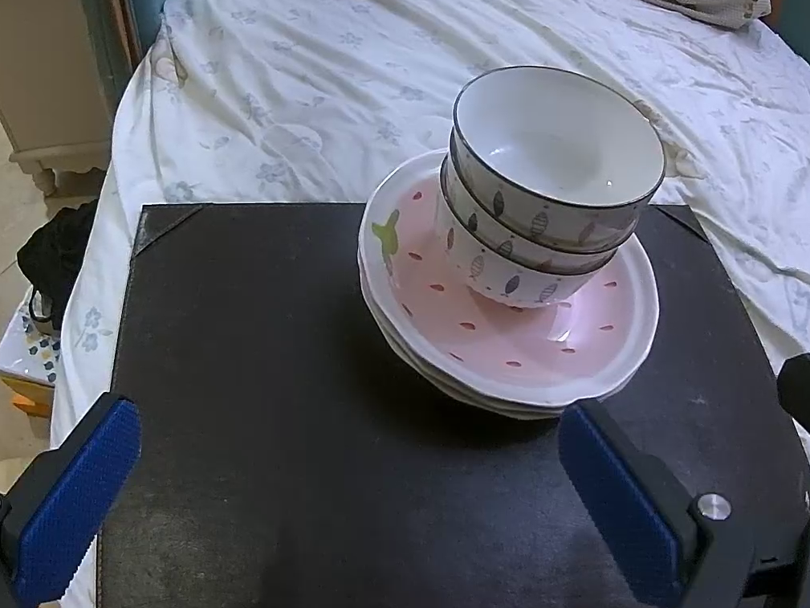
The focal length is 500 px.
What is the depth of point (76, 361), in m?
0.271
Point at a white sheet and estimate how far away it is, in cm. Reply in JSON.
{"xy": [315, 52], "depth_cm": 47.7}
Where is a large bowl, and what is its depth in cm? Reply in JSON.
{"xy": [498, 277], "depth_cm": 24.6}
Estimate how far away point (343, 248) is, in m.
0.331
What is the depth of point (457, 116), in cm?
22.9
